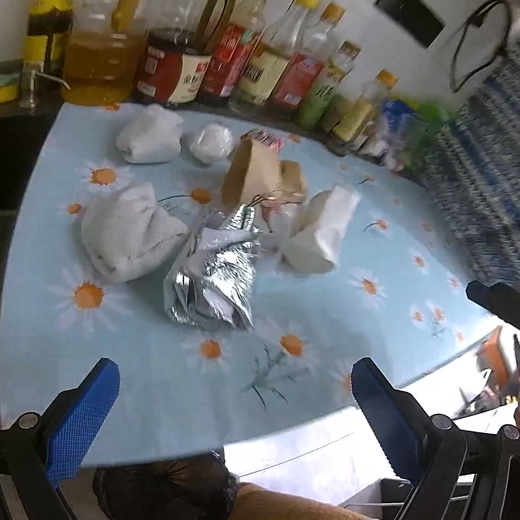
Q: Give a pixel on the crumpled silver foil bag, and its distance along the optical axis in m.
A: (214, 273), 0.18 meters
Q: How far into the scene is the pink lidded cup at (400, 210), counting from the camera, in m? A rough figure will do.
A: not found
Q: Point to the brown paper bag, then give the depth in m.
A: (253, 174), 0.24 meters
